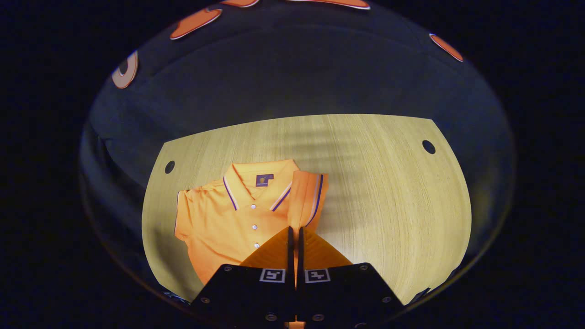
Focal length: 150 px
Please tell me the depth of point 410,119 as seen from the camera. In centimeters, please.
approximately 35 centimeters
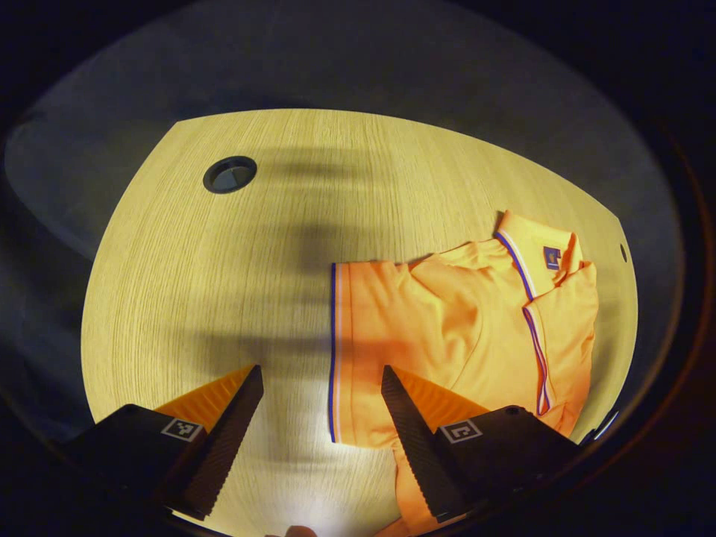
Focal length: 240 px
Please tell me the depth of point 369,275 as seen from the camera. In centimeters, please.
approximately 19 centimeters
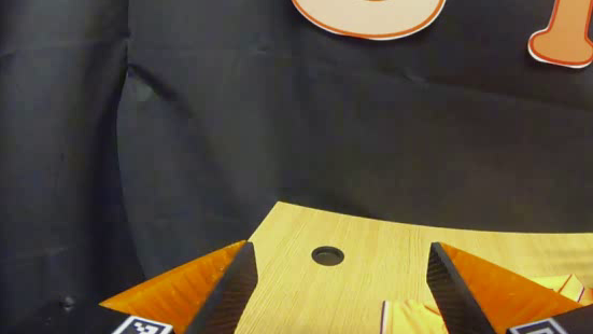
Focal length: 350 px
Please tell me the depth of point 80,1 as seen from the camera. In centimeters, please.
approximately 44 centimeters
